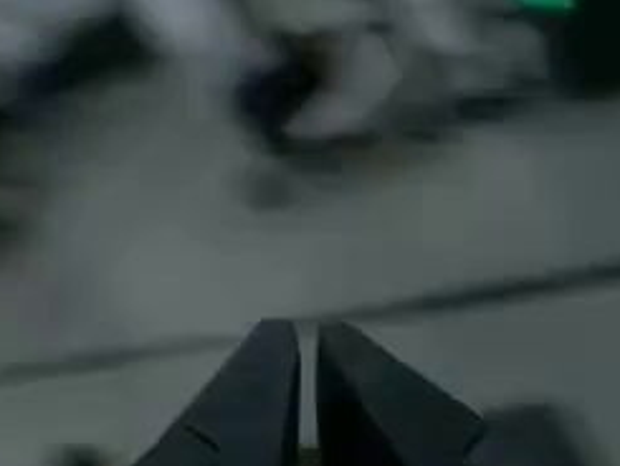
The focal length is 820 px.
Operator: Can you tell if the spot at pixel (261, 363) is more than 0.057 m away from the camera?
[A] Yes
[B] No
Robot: A
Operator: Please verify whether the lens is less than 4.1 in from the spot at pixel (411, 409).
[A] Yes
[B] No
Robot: A
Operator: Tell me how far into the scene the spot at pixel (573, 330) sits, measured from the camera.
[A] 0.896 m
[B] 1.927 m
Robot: B
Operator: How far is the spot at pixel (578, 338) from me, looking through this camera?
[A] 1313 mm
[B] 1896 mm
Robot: B
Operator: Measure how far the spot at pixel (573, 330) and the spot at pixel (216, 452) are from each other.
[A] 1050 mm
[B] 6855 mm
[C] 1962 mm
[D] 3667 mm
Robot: C
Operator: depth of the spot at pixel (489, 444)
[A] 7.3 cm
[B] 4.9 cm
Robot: A
